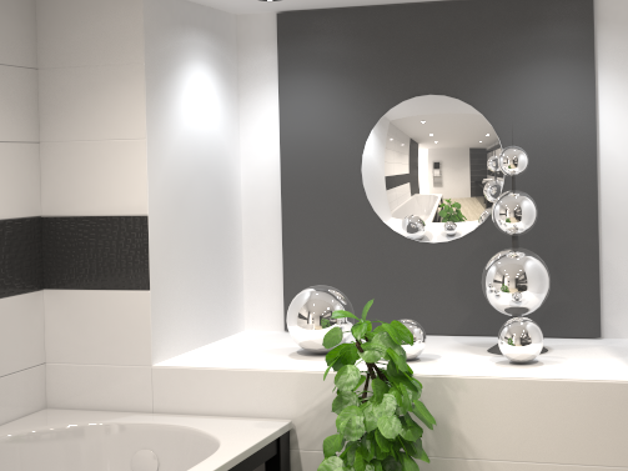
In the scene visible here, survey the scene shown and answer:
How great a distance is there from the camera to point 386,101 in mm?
4644

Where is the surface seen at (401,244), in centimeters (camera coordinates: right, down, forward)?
(37, 4, 466)

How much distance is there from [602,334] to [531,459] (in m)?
0.91

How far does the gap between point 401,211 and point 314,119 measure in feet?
1.84

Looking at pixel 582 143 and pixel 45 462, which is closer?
pixel 45 462

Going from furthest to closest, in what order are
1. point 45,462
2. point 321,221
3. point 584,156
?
point 321,221, point 584,156, point 45,462

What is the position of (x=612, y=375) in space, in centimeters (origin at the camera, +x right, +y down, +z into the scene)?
(100, 47, 368)

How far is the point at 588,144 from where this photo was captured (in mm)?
4365

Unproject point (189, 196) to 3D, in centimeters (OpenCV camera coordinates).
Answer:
(-50, -16, 445)

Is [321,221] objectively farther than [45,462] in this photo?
Yes

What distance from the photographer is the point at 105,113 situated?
13.7 feet

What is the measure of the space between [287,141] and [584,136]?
1277 mm

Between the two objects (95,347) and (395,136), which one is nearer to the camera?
(95,347)

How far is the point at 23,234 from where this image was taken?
418cm

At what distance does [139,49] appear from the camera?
410 centimetres

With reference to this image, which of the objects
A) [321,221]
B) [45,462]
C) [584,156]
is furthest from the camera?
[321,221]

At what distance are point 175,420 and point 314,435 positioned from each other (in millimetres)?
501

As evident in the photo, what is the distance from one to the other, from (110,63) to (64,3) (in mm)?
301

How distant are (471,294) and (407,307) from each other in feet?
0.92

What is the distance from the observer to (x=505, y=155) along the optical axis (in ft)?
13.5

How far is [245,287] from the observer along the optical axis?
16.2 feet

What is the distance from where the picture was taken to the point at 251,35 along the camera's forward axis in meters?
4.86

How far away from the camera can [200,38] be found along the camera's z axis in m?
4.54
